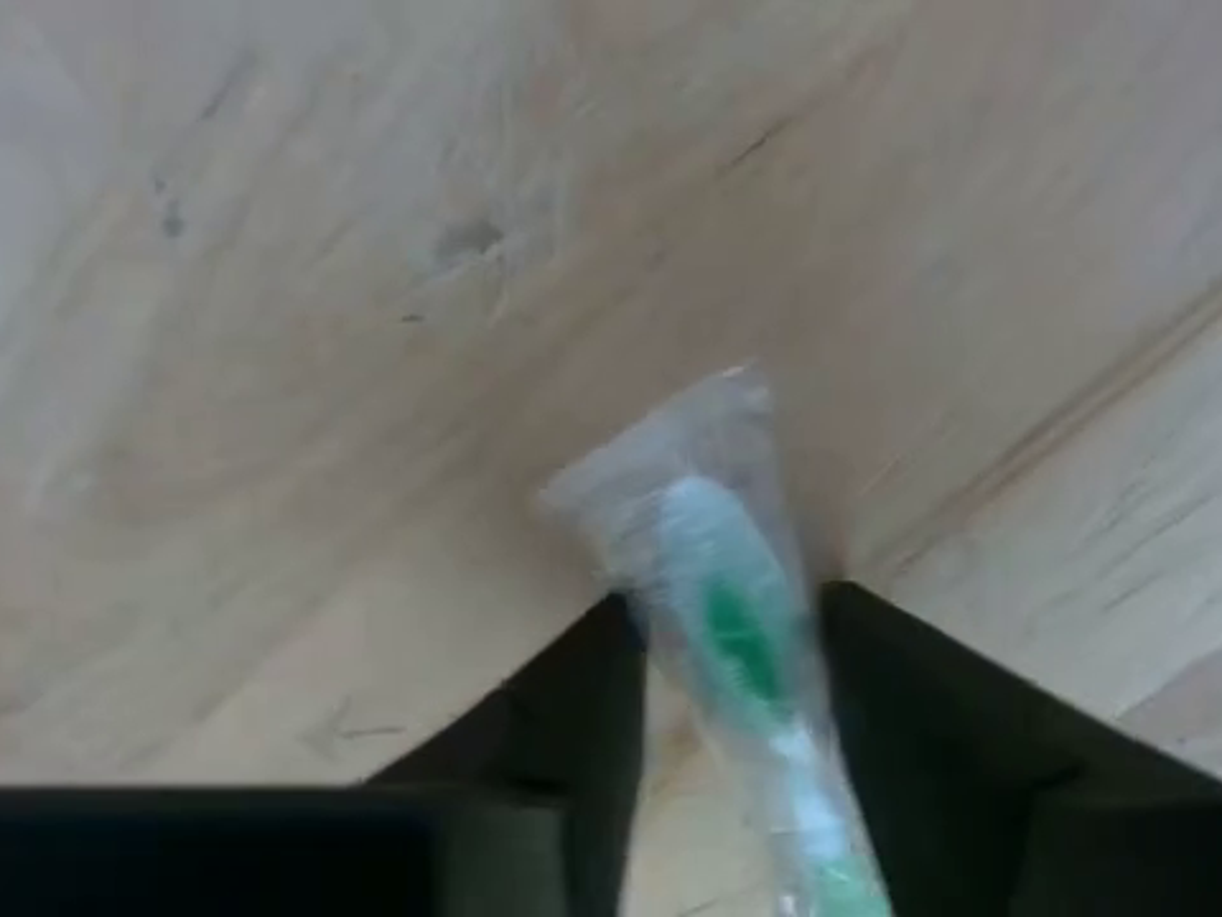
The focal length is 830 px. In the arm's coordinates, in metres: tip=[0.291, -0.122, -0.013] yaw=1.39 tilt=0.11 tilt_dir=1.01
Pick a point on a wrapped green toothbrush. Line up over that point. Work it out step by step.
Wrapped green toothbrush: at (724, 599)
Where the gripper would land: (729, 610)
Gap right in the picture ≈ -0.002 m
Gap up in the picture ≈ 0.008 m
Picture right, in the arm's axes = (cos(yaw), sin(yaw)) = (cos(1.39), sin(1.39)) = (0.180, 0.984)
Picture up, in the arm's axes = (-sin(yaw), cos(yaw)) = (-0.984, 0.180)
Move = gap right × picture right + gap up × picture up = -0.002 × (0.180, 0.984) + 0.008 × (-0.984, 0.180) = (-0.008, -0.001) m
Target = tip + move = (0.291, -0.122) + (-0.008, -0.001) = (0.283, -0.123) m
Distance to move = √((-0.008)² + (-0.001)²) = 0.008 m
Already lined up (within 0.02 m)? 0.008 < 0.02, so yes
